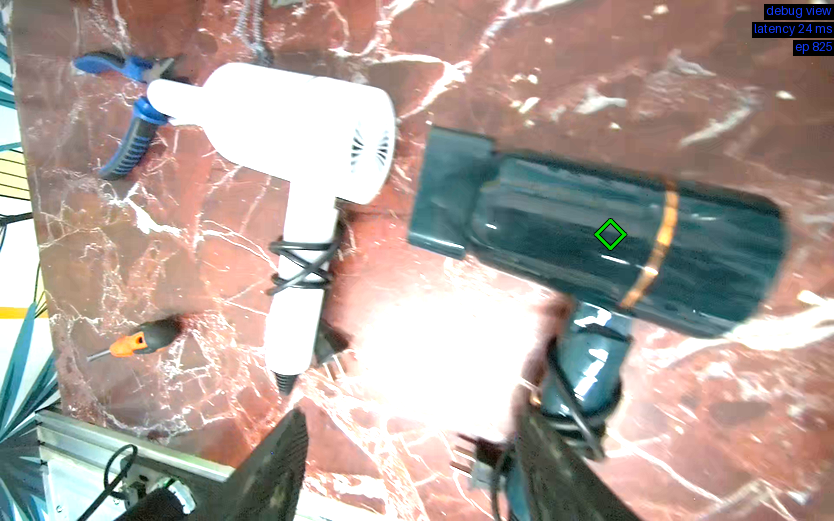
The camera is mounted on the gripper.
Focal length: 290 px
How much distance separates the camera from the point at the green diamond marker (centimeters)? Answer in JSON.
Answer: {"answer_cm": 12.9}
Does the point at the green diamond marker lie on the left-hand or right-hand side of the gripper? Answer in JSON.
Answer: {"answer": "right"}
